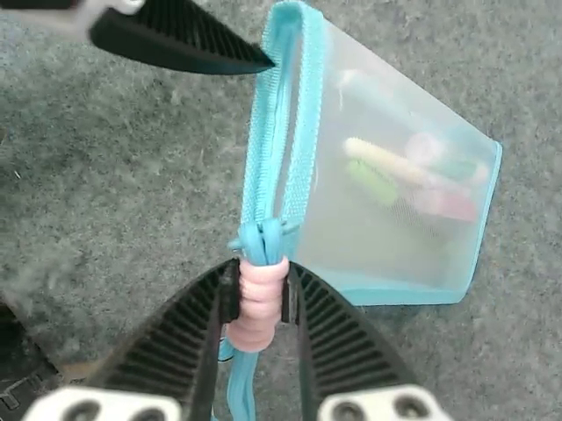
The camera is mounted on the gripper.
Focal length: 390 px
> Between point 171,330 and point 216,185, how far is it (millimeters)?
179 millimeters
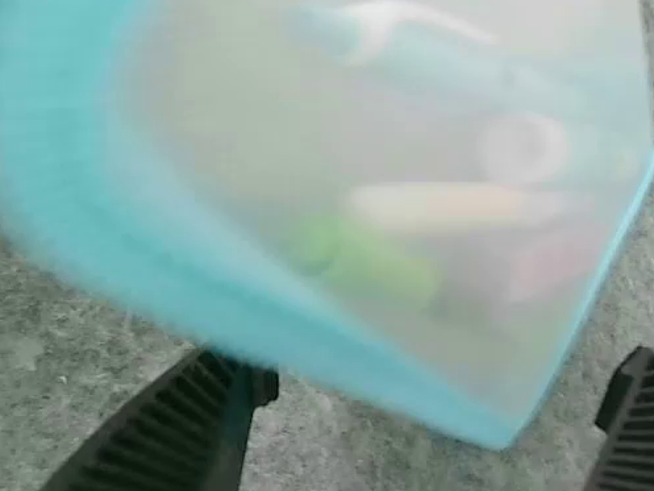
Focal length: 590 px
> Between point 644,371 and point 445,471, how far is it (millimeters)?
109 millimeters
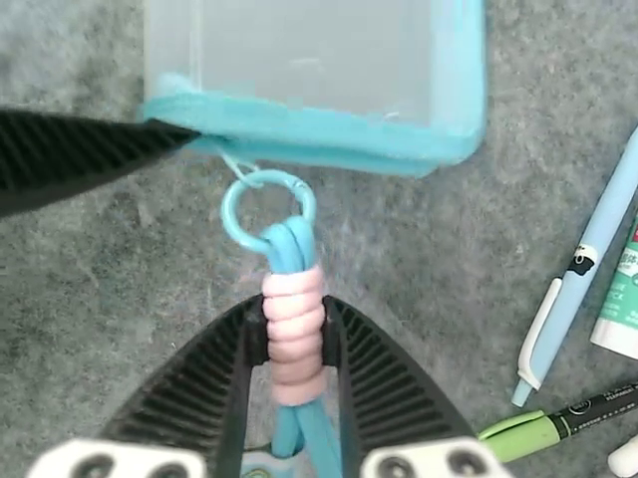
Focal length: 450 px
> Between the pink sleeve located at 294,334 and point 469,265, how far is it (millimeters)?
110 millimeters
